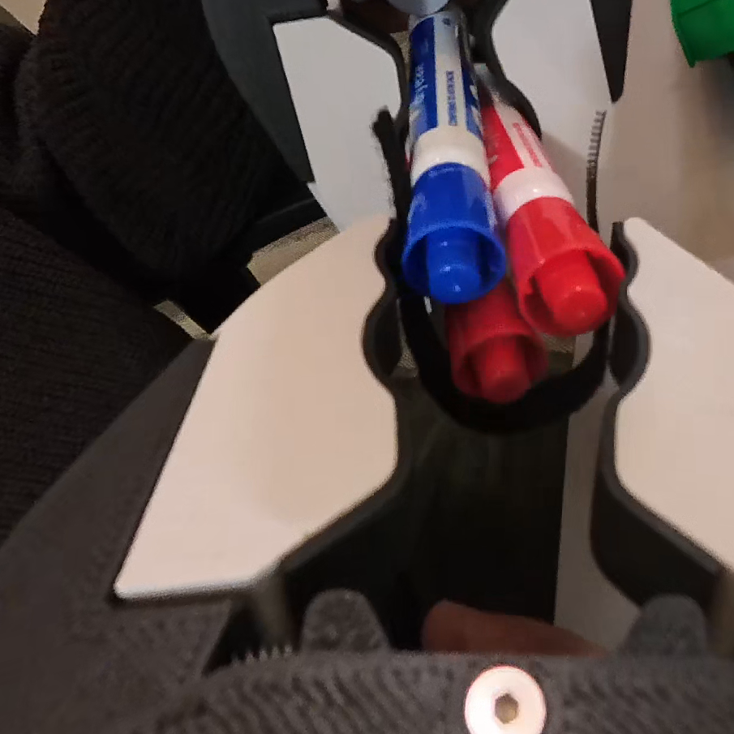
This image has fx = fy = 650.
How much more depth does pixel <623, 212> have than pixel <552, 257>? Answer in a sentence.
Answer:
The depth of pixel <623, 212> exceeds that of pixel <552, 257> by 0.15 m.
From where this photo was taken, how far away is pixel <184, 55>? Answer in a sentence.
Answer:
Pixel <184, 55> sits 0.27 m from the camera.
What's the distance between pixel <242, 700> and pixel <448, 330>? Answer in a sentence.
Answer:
The distance of pixel <242, 700> from pixel <448, 330> is about 0.07 m.
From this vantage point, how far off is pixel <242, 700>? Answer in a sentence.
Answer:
Relative to the camera, pixel <242, 700> sits at a depth of 0.06 m.
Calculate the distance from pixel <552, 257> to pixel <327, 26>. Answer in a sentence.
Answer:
The distance of pixel <552, 257> from pixel <327, 26> is about 0.09 m.
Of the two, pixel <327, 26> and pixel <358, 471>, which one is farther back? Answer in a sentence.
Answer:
In terms of distance to the camera, between pixel <327, 26> and pixel <358, 471> the larger belongs to pixel <327, 26>.
